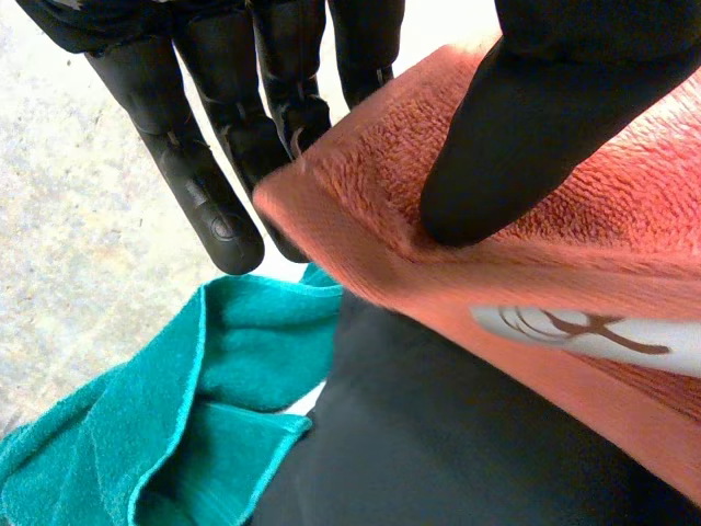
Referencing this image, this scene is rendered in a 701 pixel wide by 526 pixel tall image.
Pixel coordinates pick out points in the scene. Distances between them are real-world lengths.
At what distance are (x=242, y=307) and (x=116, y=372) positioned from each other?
0.377 feet

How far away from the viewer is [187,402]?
0.30 m

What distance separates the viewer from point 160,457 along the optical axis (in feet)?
0.88

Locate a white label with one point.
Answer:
(570, 330)

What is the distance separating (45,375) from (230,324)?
0.36 meters

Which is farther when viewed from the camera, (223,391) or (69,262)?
(69,262)

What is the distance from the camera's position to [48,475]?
0.33m

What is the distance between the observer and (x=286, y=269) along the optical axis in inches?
20.31

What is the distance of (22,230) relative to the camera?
1.677 ft

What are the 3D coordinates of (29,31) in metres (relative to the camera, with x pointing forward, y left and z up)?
(0.486, 0.367, 0.268)

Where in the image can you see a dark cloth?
(438,439)

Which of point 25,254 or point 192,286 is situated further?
point 192,286

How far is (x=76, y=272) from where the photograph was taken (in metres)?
0.54

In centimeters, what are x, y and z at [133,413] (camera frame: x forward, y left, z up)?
(30.2, 15.5, -10.4)

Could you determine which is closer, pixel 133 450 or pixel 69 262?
pixel 133 450

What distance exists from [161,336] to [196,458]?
98 mm

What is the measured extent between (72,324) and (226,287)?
1.074 feet

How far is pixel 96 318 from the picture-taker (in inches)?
22.15

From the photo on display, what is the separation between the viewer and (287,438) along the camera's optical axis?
0.27 meters
